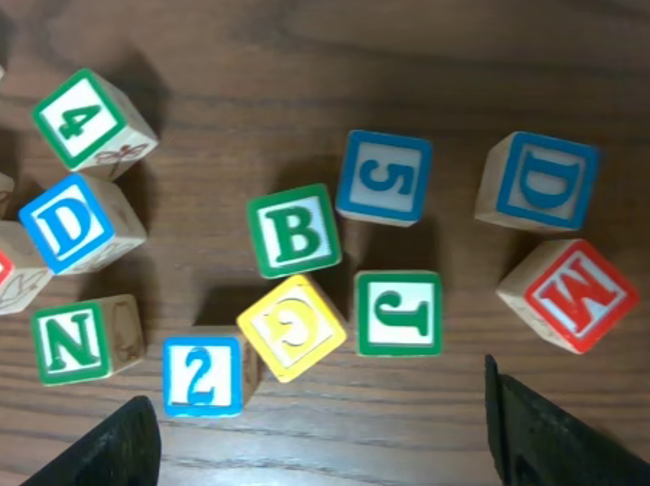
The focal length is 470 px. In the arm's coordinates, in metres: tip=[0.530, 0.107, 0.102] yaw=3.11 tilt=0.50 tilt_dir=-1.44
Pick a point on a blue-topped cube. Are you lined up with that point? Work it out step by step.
Blue-topped cube: pixel (389, 160)
Spot straight below the gripper: (327, 363)
Error right in the picture ~ 0.022 m
Error up in the picture ~ 0.074 m
Picture right, in the arm's axes = (cos(yaw), sin(yaw)) = (cos(3.11), sin(3.11)) = (-1.000, 0.032)
Picture up, in the arm's axes = (-sin(yaw), cos(yaw)) = (-0.032, -1.000)
Move = error right * picture right + error up * picture up = 0.022 * (-1.000, 0.032) + 0.074 * (-0.032, -1.000) = (-0.024, -0.073) m
Goal = tip + move = (0.530, 0.107) + (-0.024, -0.073) = (0.506, 0.034) m
Distance to move = sqrt((-0.024)**2 + (-0.073)**2) = 0.077 m
Lined up (within 0.02 m)? 0.077 >= 0.02, so no
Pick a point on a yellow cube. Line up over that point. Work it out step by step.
Yellow cube: pixel (289, 323)
Spot straight below the gripper: (327, 363)
Error right in the picture ~ -0.013 m
Error up in the picture ~ 0.015 m
Picture right, in the arm's axes = (cos(yaw), sin(yaw)) = (cos(3.11), sin(3.11)) = (-1.000, 0.032)
Picture up, in the arm's axes = (-sin(yaw), cos(yaw)) = (-0.032, -1.000)
Move = error right * picture right + error up * picture up = -0.013 * (-1.000, 0.032) + 0.015 * (-0.032, -1.000) = (0.013, -0.015) m
Goal = tip + move = (0.530, 0.107) + (0.013, -0.015) = (0.543, 0.092) m
Distance to move = sqrt(0.013**2 + (-0.015)**2) = 0.01985 m
Already lined up (within 0.02 m)? 0.01985 < 0.02, so yes
